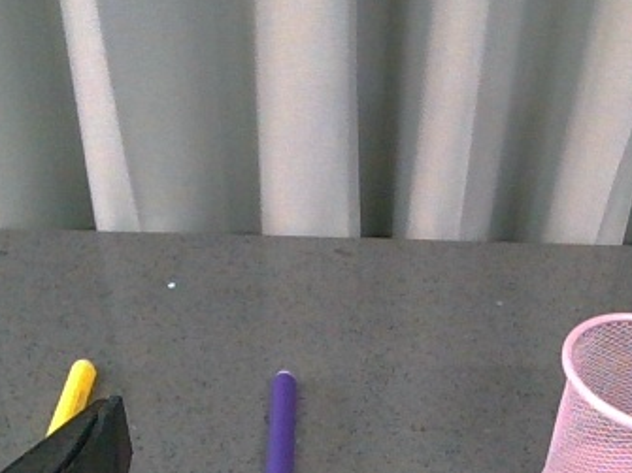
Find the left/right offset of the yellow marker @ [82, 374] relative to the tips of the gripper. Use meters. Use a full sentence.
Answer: Measured left/right from the fingertips, the yellow marker @ [82, 374] sits 0.180 meters to the left.
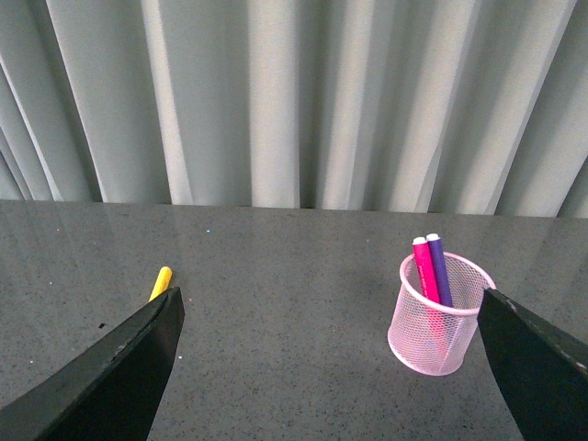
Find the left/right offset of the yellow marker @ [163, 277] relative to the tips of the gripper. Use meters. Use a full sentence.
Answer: Measured left/right from the fingertips, the yellow marker @ [163, 277] sits 0.173 meters to the left.
